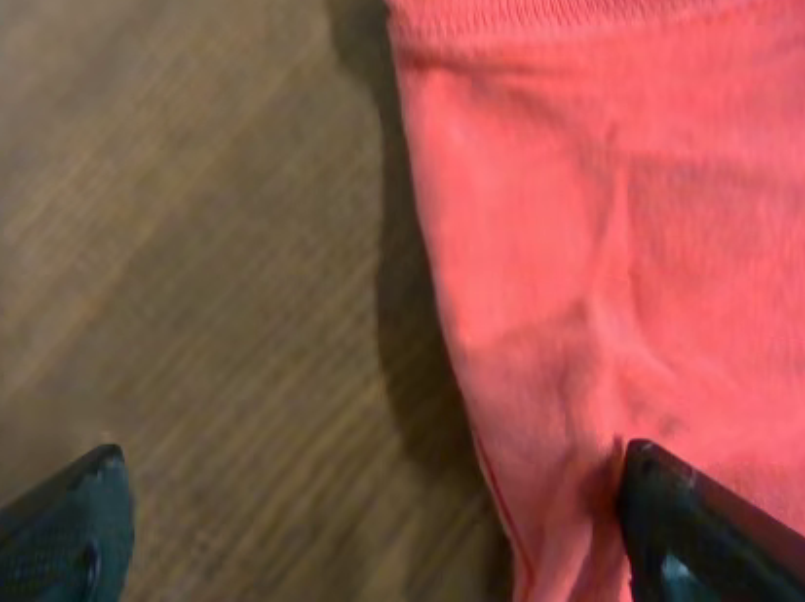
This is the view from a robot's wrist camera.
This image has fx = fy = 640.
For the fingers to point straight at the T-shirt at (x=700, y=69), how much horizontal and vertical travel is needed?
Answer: Right: 6.0 cm, then up: 5.1 cm.
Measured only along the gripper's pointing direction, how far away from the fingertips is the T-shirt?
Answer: 4.9 cm.
